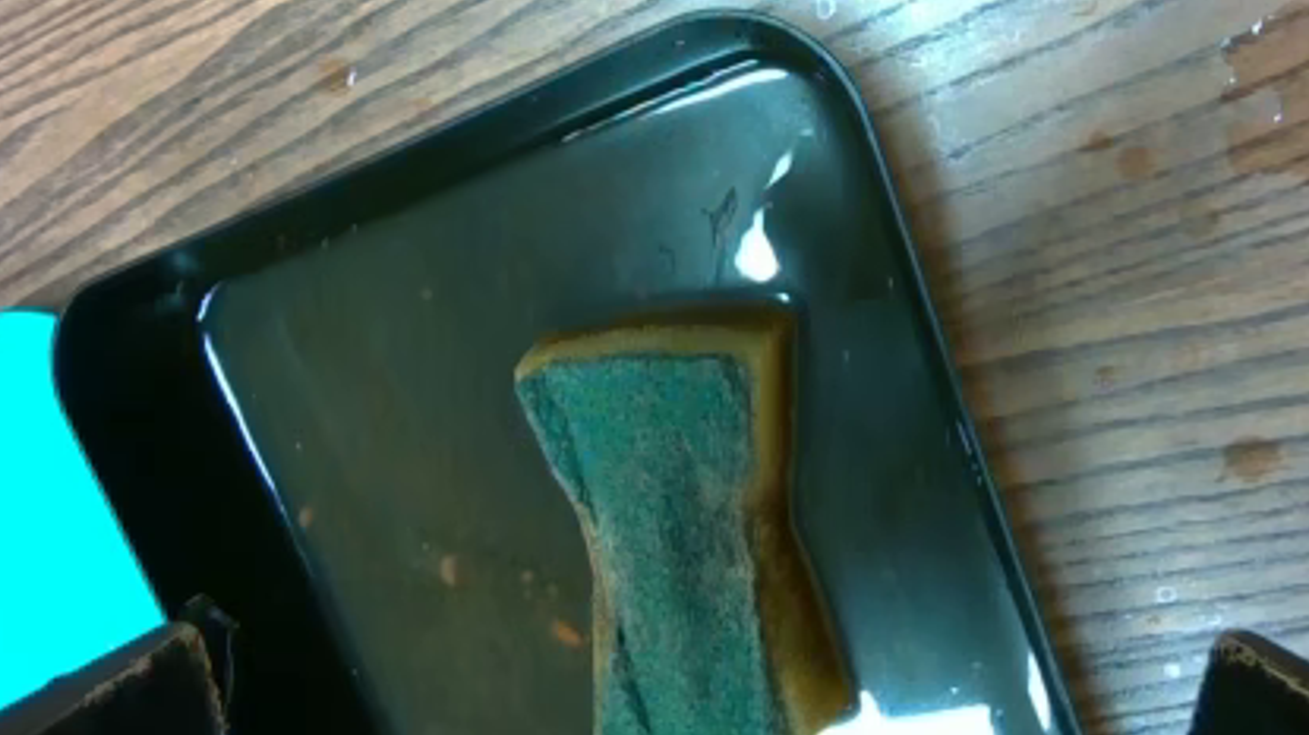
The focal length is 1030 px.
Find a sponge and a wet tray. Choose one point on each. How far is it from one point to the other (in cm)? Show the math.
Sponge: at (657, 395), depth ~ 20.0 cm
Wet tray: at (285, 361), depth ~ 25.1 cm
Difference across the image ~ 9.4 cm
Depth difference = 25.1 - 20.0 = 5.1 cm
Straight-line distance = sqrt(difference across the image**2 + depth difference**2) = sqrt(9.4**2 + 5.1**2) = 10.7 cm
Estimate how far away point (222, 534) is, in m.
0.247
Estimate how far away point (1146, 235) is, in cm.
19.6
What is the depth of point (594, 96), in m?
0.208
